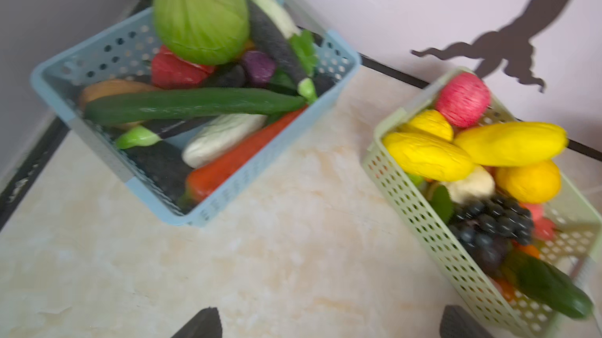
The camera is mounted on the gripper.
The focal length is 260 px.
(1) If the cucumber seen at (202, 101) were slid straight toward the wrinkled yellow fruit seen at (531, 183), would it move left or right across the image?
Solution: Right
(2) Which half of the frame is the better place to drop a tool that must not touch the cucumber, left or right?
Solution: Right
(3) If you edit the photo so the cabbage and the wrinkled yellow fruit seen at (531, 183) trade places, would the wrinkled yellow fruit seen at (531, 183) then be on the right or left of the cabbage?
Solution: Left
